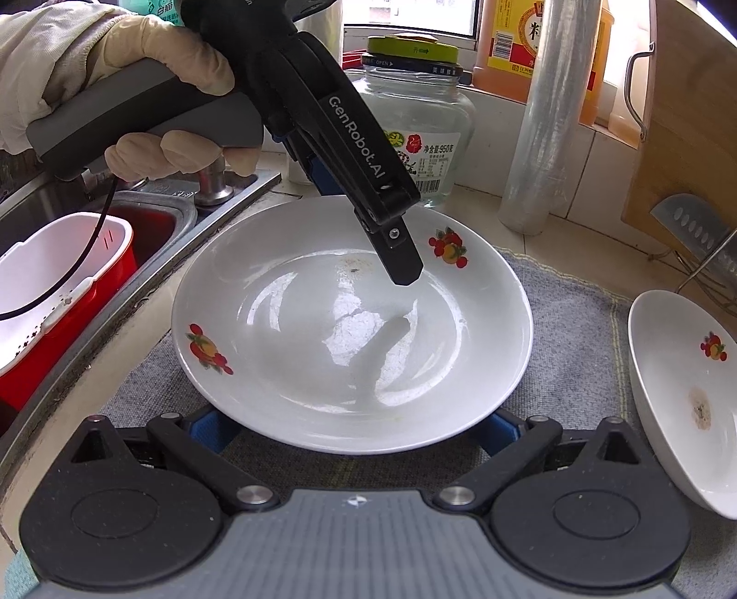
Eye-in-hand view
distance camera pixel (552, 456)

7.7 cm

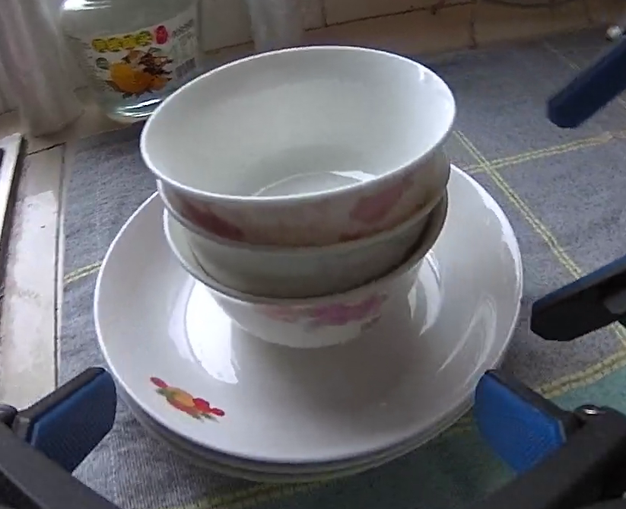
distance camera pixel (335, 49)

22.7 cm

